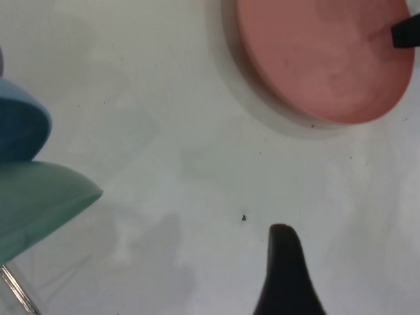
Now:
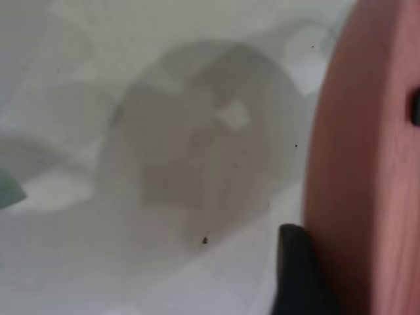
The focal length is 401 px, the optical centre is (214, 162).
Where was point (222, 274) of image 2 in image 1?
[265, 246]
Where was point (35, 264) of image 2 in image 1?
[114, 256]
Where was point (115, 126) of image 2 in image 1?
[155, 139]
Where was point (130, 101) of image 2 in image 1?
[164, 117]
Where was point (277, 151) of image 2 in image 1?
[296, 135]
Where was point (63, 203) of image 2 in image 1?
[127, 206]
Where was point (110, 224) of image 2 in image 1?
[165, 218]
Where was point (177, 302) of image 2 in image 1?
[230, 273]
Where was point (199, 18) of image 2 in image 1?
[208, 37]
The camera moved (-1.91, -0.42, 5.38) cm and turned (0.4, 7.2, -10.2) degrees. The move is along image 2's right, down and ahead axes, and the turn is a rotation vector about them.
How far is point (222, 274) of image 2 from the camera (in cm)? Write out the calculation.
Match in image 1: (265, 246)
Lens distortion: small
Corrected for the turn = (265, 246) rotated by (-0.4, -7.2, 10.2) degrees = (199, 252)
Shift in x = 199 - 222 = -23 px
Pixels from centre = 199 - 214 = -15 px
Depth = (focal length · move right - pixels from centre · move ahead) / shift = (401 · (-1.91) - (-15) · 5.38) / (-23) = (-765.91 - (-80.7)) / (-23) = -685.21 / (-23) = 29.8 cm
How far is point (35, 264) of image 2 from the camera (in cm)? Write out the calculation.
Match in image 1: (114, 256)
Lens distortion: small
Corrected for the turn = (114, 256) rotated by (-0.4, -7.2, 10.2) degrees = (42, 238)
Shift in y = 238 - 264 = -26 px
Pixels from centre = 238 - 162 = 76 px
Depth = (focal length · move down - pixels from centre · move ahead) / shift = (401 · (-0.42) - 76 · 5.38) / (-26) = (-168.42 - 408.88) / (-26) = -577.3 / (-26) = 22.2 cm
